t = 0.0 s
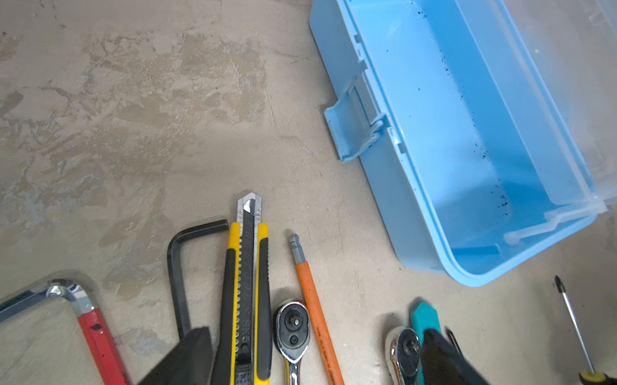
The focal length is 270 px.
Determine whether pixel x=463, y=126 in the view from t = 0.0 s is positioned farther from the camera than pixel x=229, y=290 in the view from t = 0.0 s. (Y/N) Y.
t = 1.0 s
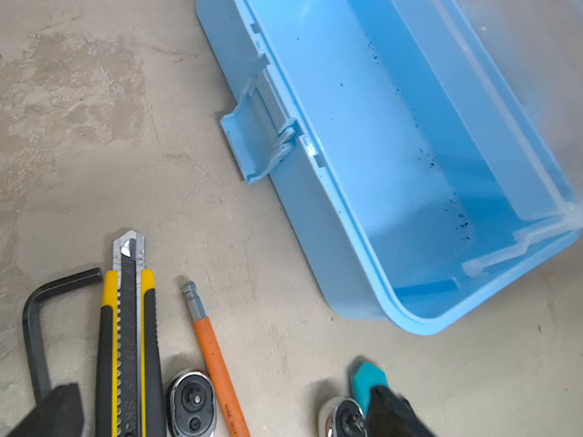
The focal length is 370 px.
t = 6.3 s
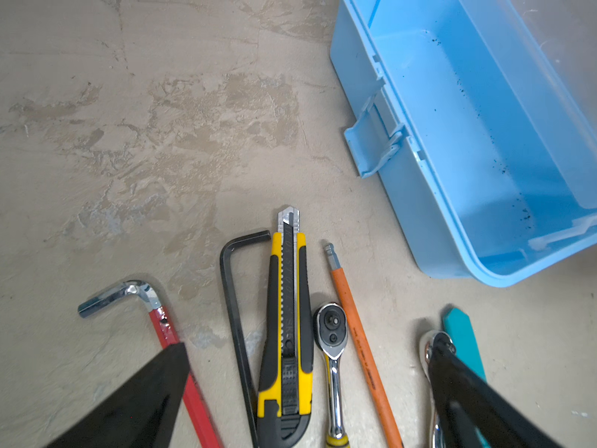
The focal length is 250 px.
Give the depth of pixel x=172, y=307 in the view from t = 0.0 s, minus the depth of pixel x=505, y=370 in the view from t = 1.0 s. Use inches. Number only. -4.0
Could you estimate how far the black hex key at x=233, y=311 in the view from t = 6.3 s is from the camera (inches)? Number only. 7.7
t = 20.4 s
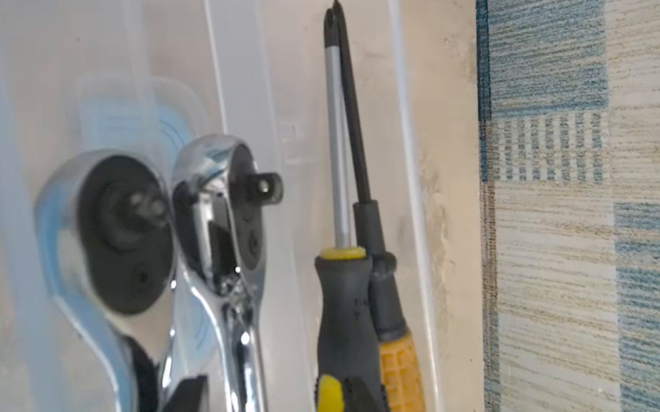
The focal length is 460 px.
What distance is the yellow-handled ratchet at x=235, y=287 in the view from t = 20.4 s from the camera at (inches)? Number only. 4.1
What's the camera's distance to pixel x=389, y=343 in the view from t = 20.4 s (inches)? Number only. 6.1
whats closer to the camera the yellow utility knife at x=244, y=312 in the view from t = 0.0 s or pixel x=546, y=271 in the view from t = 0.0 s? yellow utility knife at x=244, y=312 in the view from t = 0.0 s
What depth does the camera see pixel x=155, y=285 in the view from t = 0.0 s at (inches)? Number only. 7.7
